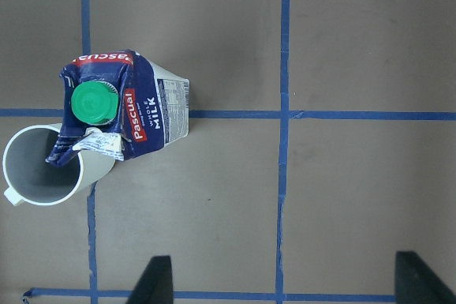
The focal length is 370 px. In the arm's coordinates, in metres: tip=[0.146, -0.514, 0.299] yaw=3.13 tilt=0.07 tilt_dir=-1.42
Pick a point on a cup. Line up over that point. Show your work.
Cup: pixel (41, 184)
Going straight down, the gripper lands at: (267, 166)
Offset right in the image ~ -0.251 m
Offset up in the image ~ -0.008 m
Image right, in the arm's axes = (cos(yaw), sin(yaw)) = (cos(3.13), sin(3.13)) = (-1.000, 0.012)
Image up, in the arm's axes = (-sin(yaw), cos(yaw)) = (-0.012, -1.000)
Move = offset right * image right + offset up * image up = -0.251 * (-1.000, 0.012) + (-0.008) * (-0.012, -1.000) = (0.251, 0.005) m
Goal = tip + move = (0.146, -0.514) + (0.251, 0.005) = (0.397, -0.509) m
Distance to move = sqrt(0.251**2 + 0.005**2) = 0.251 m
Lined up already (within 0.02 m)? 0.251 >= 0.02, so no
